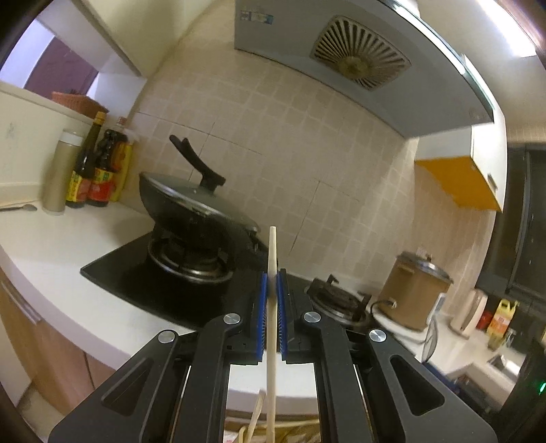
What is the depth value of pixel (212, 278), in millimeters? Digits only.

422

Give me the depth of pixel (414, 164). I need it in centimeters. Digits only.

83.8

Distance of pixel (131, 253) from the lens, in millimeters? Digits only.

365

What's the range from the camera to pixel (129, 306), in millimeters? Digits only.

228

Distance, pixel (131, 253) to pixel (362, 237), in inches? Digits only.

32.8

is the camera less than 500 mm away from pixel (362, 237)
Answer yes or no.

no

